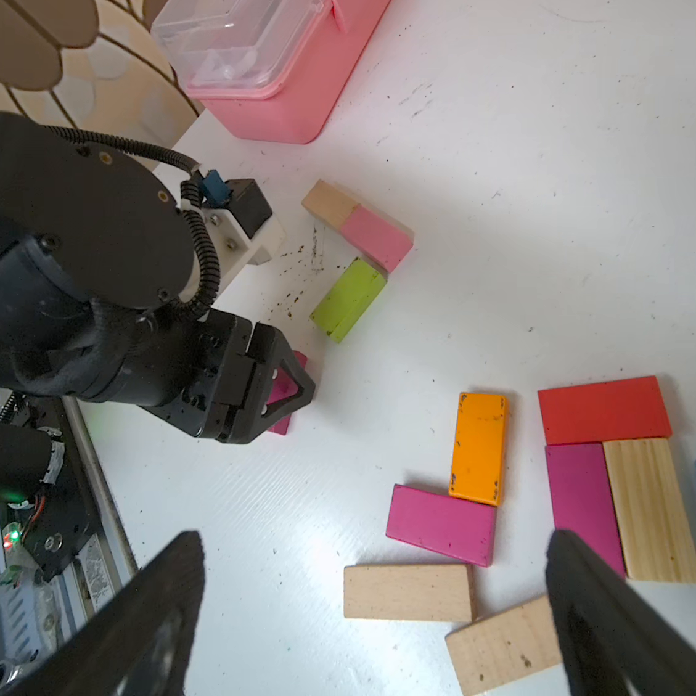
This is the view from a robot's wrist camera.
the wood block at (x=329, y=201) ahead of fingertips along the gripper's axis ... 31.8 centimeters.
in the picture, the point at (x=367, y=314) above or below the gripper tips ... Above.
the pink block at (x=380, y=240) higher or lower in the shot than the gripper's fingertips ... Higher.
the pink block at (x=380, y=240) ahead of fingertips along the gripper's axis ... 26.2 centimeters.
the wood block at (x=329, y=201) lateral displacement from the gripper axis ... 3.5 centimeters left.
